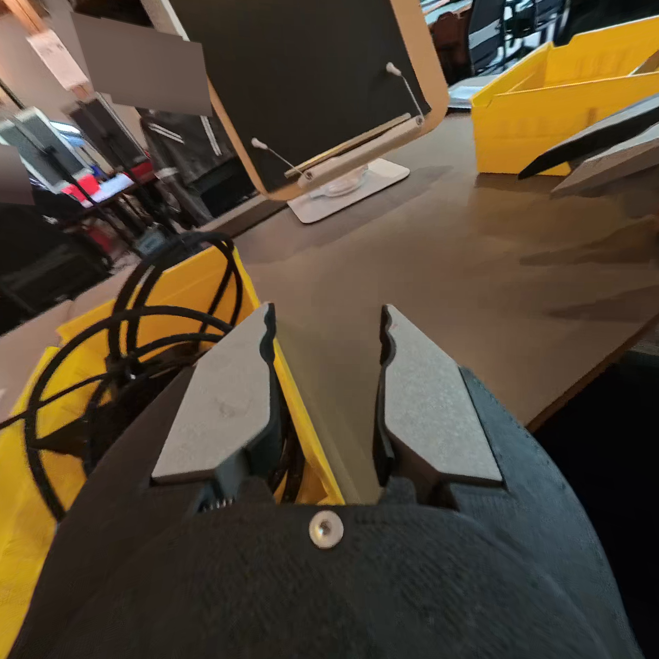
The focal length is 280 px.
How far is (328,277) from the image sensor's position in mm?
394

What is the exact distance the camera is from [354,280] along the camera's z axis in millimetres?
371

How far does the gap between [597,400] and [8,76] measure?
24.397ft

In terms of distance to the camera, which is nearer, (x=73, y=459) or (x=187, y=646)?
(x=187, y=646)

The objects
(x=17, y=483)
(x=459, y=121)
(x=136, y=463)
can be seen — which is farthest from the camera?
(x=459, y=121)

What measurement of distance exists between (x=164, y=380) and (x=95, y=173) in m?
3.079

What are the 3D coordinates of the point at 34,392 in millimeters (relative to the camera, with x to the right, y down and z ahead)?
(-192, 41, 185)

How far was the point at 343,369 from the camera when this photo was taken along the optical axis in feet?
0.920

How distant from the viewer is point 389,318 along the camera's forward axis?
0.118m

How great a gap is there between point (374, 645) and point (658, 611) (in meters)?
0.326

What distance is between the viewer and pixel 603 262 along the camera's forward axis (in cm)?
26.7

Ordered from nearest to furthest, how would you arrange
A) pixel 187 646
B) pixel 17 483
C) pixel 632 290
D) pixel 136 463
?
pixel 187 646 < pixel 136 463 < pixel 17 483 < pixel 632 290

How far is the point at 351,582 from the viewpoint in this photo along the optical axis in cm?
4.4

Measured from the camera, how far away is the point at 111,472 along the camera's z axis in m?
0.062

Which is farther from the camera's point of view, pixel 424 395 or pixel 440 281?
pixel 440 281

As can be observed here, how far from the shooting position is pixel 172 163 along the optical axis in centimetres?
158.7

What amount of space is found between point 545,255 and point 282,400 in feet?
1.000

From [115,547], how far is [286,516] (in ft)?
0.101

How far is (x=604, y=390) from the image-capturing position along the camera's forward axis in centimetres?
32.0

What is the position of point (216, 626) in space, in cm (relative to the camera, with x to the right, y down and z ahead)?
(-1.6, 4.2, 4.0)

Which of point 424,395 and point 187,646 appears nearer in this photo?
point 187,646

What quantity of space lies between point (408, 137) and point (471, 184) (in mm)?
124

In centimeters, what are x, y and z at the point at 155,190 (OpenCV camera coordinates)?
(-184.9, -148.7, 303.9)
